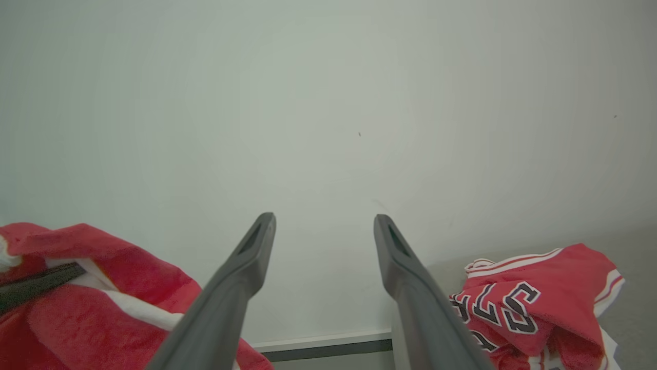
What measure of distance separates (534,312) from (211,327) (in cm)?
25.5

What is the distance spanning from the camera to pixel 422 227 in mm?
591

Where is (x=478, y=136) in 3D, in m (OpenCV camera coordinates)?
(0.320, -0.145, 0.522)

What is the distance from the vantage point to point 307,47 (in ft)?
1.62

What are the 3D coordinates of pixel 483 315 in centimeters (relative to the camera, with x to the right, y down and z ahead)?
(15.1, 10.8, 23.8)

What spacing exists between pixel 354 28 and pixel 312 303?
2.121 ft

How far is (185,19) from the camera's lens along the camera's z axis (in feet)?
1.61

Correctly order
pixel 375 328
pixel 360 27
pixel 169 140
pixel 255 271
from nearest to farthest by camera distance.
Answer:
pixel 255 271 → pixel 360 27 → pixel 169 140 → pixel 375 328

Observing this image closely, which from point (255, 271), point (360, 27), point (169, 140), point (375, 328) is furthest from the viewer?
point (375, 328)

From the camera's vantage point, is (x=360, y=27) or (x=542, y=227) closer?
(x=360, y=27)

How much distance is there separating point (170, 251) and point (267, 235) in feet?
2.23

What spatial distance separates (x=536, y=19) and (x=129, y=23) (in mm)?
817

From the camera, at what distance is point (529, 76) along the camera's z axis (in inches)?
18.85

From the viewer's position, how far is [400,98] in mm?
512

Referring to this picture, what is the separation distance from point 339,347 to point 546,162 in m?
0.69

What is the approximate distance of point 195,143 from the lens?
1.852 ft

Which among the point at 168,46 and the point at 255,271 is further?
the point at 168,46

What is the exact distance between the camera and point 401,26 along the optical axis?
473mm

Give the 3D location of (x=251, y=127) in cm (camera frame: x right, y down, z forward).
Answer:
(-16.6, -17.0, 54.8)

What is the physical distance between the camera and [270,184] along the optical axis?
582 millimetres

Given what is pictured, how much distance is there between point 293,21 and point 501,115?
0.46 m

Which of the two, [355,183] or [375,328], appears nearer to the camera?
[355,183]

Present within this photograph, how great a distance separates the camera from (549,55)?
465 millimetres
